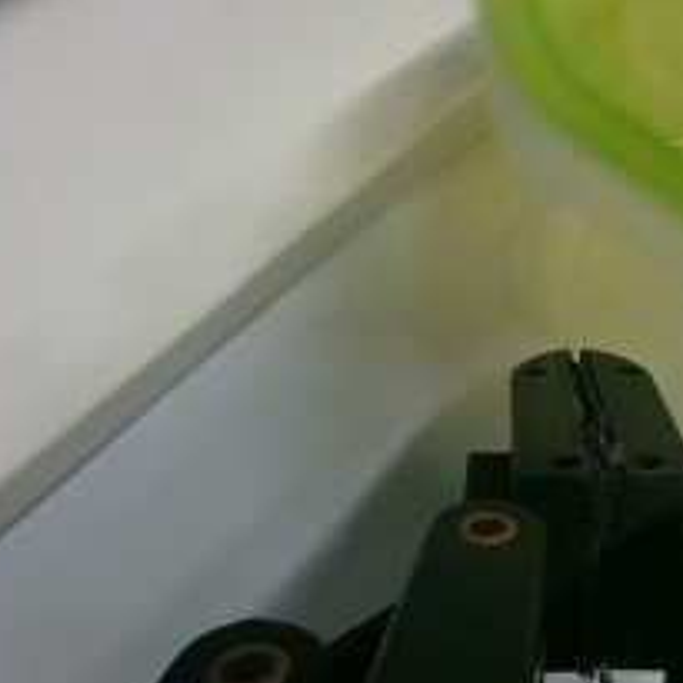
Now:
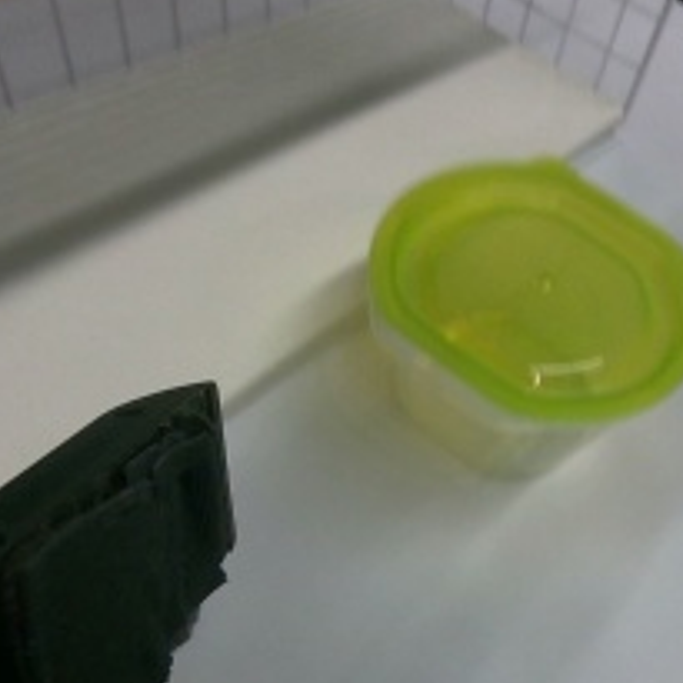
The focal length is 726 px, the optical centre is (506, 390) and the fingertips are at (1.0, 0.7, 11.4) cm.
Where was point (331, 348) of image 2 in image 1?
[399, 203]
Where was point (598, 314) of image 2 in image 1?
out of view
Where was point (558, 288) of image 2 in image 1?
out of view
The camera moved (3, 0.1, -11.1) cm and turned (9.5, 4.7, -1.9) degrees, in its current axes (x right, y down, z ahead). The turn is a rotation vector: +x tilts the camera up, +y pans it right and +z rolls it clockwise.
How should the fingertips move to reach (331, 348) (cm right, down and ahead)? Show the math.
In image 1: (399, 203)
Lens distortion: small
Without the rotation = (399, 203) rotated by (-9.5, -4.7, 1.9) degrees = (345, 321)
Parallax in y = 321 - 348 = -27 px
Pixels from centre = 321 - 390 = -69 px
Depth = (focal length * move down - pixels from centre * move ahead) / parallax = (726 * 0.1 - (-69) * (-11.1)) / (-27) = (72.6 - 765.9) / (-27) = -693.3 / (-27) = 25.7 cm
Right of the camera = (x - centre x) * depth / focal length = (331 - 506) * 25.7 / 726 = -6.2 cm
Down from the camera = (y - centre y) * depth / focal length = (348 - 390) * 25.7 / 726 = -1.5 cm
From the fingertips = (right, down, depth) - fingertips = (-6.2, -1.5, 25.7) - (1.0, 0.7, 11.4) = (-7.2, -2.2, 14.3) cm
Would closing now pinch that exact spot? no
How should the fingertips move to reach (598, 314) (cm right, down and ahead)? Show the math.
In image 1: out of view, so can't triangulate
Depth by eye ≈ 22.4 cm
Right of the camera = (x - centre x) * depth / focal length = (598 - 506) * 22.4 / 726 = 2.8 cm
Down from the camera = (y - centre y) * depth / focal length = (314 - 390) * 22.4 / 726 = -2.3 cm
From the fingertips = (right, down, depth) - fingertips = (2.8, -2.3, 22.4) - (1.0, 0.7, 11.4) = (1.8, -3.0, 11.0) cm
Would closing now pinch that exact spot? no
